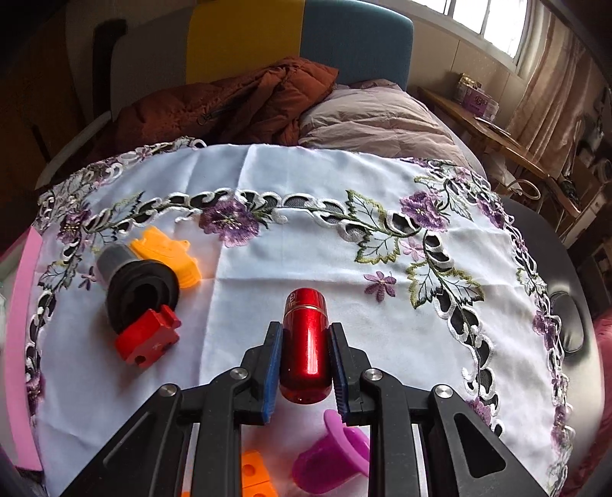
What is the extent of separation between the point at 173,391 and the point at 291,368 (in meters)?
0.050

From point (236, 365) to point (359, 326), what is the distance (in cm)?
9.1

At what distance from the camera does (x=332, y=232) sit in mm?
210

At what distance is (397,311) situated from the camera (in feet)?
0.573

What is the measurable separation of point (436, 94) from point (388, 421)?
119.5 centimetres

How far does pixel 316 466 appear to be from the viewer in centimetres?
8.9

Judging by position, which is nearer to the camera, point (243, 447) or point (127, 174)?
point (243, 447)

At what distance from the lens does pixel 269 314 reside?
163mm

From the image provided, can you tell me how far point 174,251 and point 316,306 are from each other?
4.46 inches

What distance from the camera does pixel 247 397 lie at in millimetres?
68

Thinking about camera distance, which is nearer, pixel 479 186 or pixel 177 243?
pixel 177 243

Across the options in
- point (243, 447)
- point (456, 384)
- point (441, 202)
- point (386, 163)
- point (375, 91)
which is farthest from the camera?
point (375, 91)

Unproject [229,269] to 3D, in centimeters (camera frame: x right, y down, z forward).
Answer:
(-5.9, 0.2, 17.9)

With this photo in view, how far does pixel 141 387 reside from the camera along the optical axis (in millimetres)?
119

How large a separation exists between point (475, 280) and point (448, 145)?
0.333m

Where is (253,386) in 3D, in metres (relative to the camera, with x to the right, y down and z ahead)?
(-0.017, 0.041, 0.072)

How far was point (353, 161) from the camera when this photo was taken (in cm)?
27.9

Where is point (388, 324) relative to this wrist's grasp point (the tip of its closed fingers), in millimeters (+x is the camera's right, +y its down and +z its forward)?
(62, 7, 38)

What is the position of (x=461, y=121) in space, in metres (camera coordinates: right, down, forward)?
(0.527, -0.491, 0.540)

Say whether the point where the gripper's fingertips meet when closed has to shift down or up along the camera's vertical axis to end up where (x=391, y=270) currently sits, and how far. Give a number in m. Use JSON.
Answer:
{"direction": "up", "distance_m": 0.034}

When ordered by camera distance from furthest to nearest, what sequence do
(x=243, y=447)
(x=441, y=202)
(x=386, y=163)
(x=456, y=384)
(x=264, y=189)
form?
(x=386, y=163) → (x=441, y=202) → (x=264, y=189) → (x=456, y=384) → (x=243, y=447)

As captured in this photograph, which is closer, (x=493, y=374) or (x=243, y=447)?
(x=243, y=447)

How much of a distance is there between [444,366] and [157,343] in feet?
0.687

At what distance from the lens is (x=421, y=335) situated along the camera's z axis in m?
0.164

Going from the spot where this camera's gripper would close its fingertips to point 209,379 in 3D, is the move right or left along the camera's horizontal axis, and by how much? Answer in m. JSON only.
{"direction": "left", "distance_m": 0.063}

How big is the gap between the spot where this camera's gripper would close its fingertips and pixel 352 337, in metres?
0.048

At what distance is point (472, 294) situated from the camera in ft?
0.619
